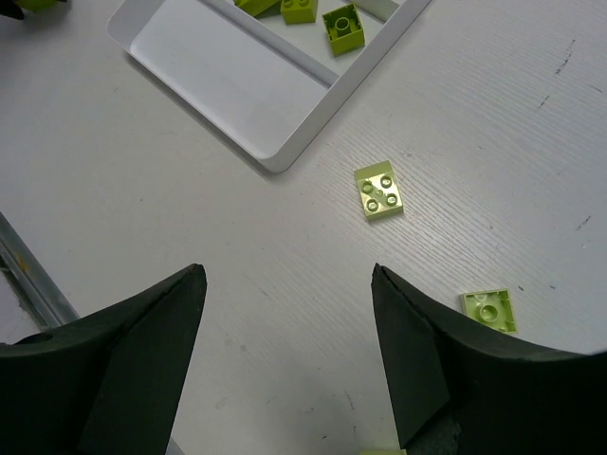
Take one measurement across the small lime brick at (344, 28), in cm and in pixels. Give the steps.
True size ≈ 3.3 cm
Opposite edges: (327, 34), (360, 23)
Size in pixels = √((360 - 327)² + (34 - 23)²) = 35 px
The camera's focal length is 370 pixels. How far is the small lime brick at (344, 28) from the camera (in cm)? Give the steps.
Distance from the camera = focal length · true size / size in pixels = 370 · 3.3 / 35 = 34.9 cm
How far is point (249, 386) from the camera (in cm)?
32.5
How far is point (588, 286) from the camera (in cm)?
27.3
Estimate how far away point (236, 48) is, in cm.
39.1
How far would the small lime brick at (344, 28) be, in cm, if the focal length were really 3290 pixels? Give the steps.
Distance from the camera = focal length · true size / size in pixels = 3290 · 3.3 / 35 = 310.2 cm
